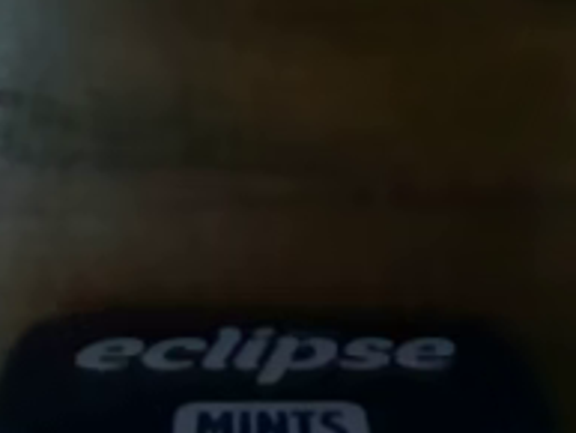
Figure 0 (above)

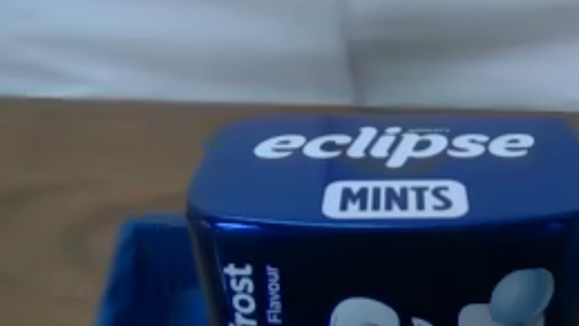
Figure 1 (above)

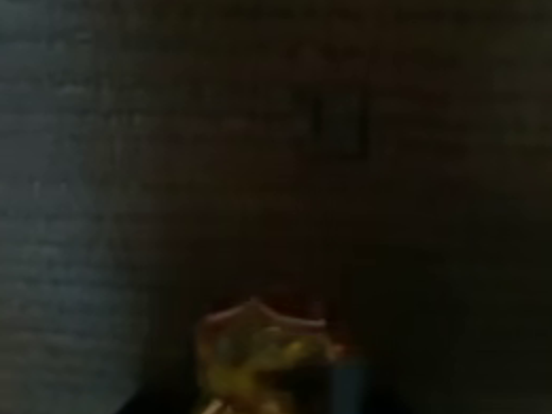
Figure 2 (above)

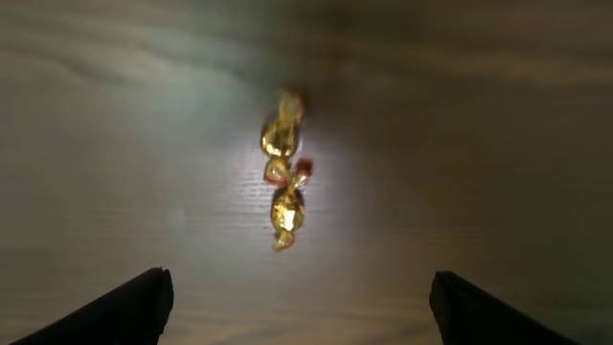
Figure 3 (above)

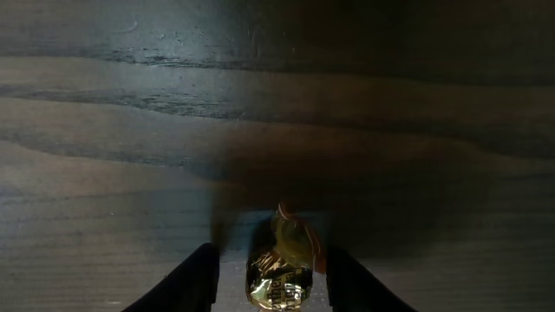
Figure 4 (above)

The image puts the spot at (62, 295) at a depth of 4.4 inches.
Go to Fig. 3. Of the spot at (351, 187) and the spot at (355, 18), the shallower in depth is the spot at (355, 18).
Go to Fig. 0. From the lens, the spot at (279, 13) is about 3.0 inches away.
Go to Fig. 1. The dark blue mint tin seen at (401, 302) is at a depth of 2.5 inches.
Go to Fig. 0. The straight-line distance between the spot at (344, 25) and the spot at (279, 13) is 0.2 inches.
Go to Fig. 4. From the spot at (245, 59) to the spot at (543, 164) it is 3.7 inches.
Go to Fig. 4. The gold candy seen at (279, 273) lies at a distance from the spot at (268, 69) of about 2.3 inches.
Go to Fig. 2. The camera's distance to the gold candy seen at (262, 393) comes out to 3.2 inches.
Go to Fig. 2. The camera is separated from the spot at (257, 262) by 3.3 inches.
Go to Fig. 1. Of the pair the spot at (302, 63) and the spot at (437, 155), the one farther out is the spot at (302, 63).
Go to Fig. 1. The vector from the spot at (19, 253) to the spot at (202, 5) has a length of 7.5 inches.
